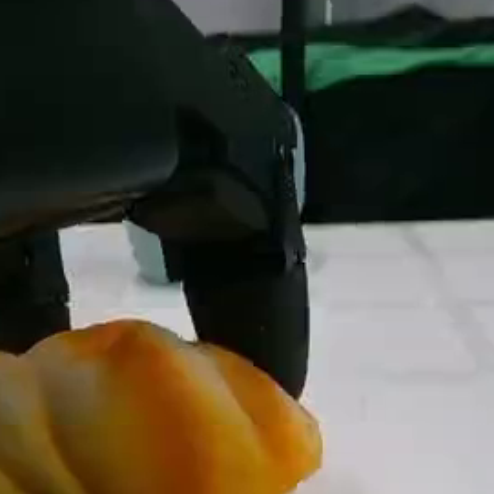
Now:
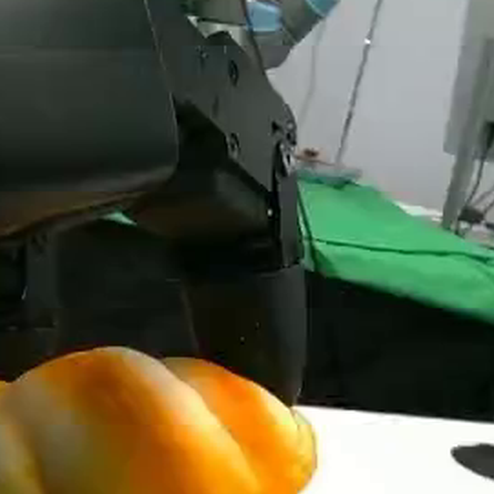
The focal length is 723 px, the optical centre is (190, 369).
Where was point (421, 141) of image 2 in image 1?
out of view
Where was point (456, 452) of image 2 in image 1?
out of view
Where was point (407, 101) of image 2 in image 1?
out of view
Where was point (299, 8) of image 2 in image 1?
out of view
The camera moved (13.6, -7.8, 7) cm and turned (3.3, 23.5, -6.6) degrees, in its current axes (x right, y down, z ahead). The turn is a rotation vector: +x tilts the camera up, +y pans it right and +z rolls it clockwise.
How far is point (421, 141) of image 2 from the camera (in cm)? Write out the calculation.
In image 1: out of view, so can't triangulate
Estimated depth ≈ 195.6 cm
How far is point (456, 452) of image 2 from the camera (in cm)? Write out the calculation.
In image 1: out of view, so can't triangulate
Estimated depth ≈ 54.7 cm
